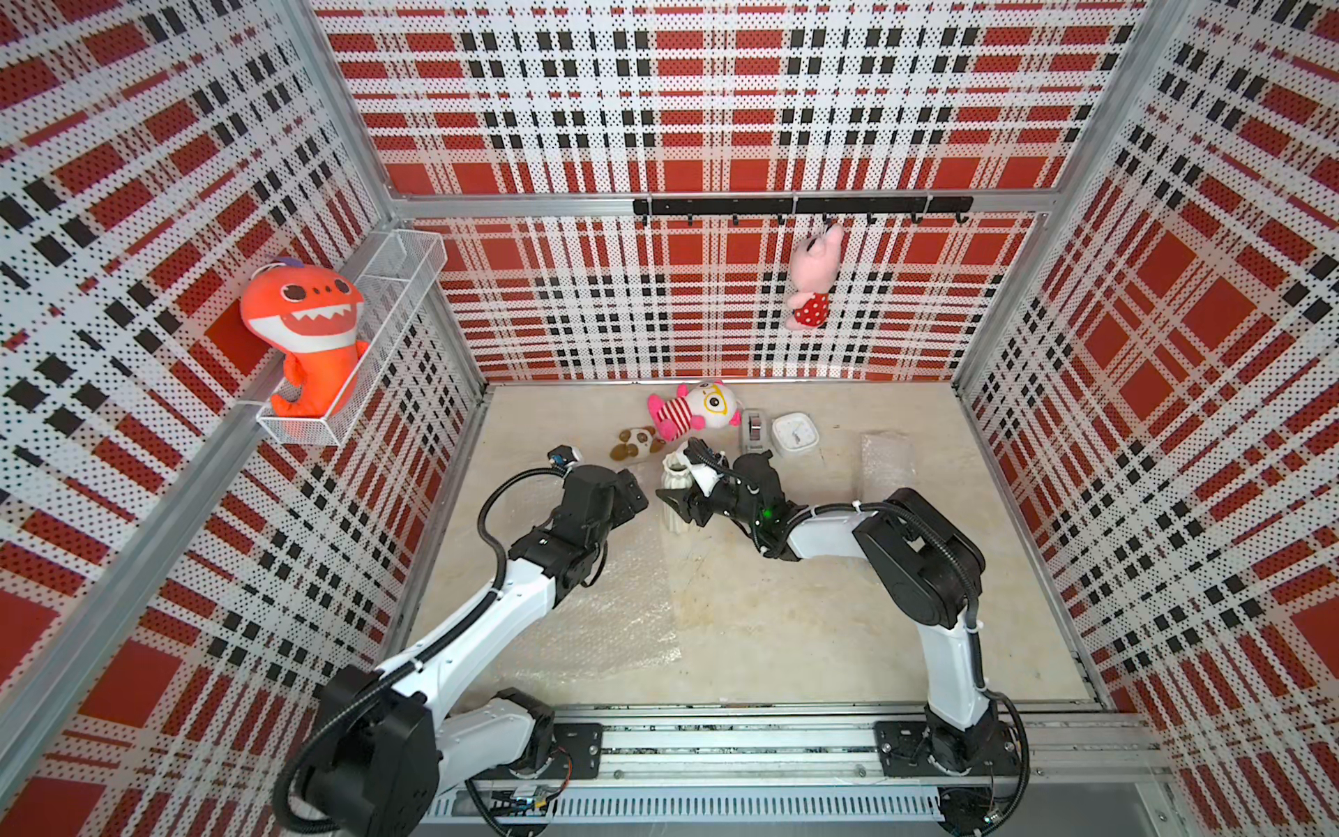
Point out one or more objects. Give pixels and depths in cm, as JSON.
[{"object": "grey tape dispenser", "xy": [757, 422], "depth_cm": 109.0}, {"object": "pink pig plush toy", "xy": [815, 262], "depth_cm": 92.6}]
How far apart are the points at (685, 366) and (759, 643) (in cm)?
68.1
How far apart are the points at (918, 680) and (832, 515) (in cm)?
38.0
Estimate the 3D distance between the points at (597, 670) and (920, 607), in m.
0.529
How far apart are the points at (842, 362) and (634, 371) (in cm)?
51.7
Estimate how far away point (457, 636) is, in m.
0.472
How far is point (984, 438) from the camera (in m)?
1.185
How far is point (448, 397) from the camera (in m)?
1.161
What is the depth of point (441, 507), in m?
1.069
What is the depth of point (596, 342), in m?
1.201
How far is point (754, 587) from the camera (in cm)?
91.1
